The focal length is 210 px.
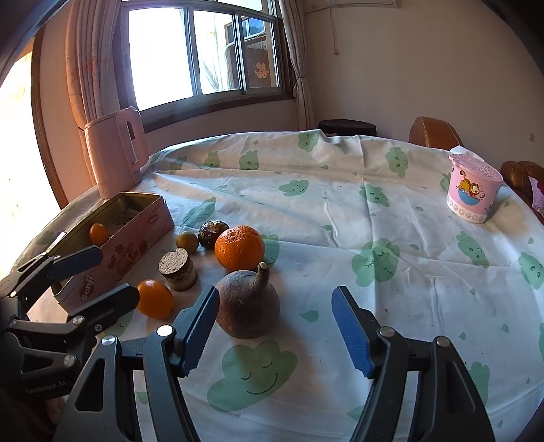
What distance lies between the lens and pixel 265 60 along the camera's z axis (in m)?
1.637

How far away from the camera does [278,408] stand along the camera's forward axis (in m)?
0.096

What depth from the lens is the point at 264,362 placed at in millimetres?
124

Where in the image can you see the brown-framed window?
[203,54]

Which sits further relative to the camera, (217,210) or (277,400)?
(217,210)

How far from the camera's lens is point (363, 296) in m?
0.153

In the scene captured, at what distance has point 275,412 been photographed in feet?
0.308

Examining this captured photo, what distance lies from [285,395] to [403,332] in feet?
0.320

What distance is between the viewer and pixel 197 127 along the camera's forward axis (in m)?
1.273

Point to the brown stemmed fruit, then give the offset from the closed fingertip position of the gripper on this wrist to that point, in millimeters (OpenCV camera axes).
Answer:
(248, 307), offset (-17, 9, -7)

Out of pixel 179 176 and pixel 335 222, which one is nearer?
pixel 335 222

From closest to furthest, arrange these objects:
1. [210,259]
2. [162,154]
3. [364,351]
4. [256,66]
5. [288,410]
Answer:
[364,351], [288,410], [210,259], [162,154], [256,66]

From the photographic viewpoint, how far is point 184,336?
7.1 centimetres

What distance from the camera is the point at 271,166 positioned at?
1.254 ft

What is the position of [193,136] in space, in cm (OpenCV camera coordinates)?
(-57.0, -69.4, 128.0)

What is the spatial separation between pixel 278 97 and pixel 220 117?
79.3 cm

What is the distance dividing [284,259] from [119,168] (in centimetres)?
48.0

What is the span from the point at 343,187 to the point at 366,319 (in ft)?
0.880

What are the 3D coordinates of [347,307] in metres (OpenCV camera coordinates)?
(0.035, 0.035, 0.091)
